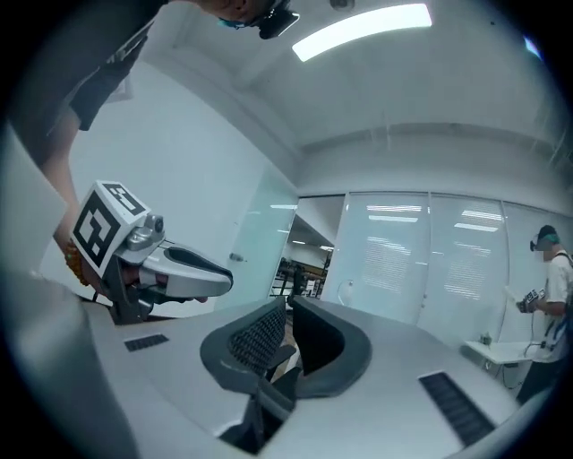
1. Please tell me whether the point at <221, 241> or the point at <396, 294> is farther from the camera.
The point at <221, 241>.
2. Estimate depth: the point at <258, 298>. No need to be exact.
2.0 meters.
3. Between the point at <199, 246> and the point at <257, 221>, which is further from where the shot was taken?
The point at <257, 221>.
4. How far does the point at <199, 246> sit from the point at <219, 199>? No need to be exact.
0.6 meters.
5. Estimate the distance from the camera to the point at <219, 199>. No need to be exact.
1.5 meters.
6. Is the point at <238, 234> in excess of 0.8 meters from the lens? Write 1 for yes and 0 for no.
1
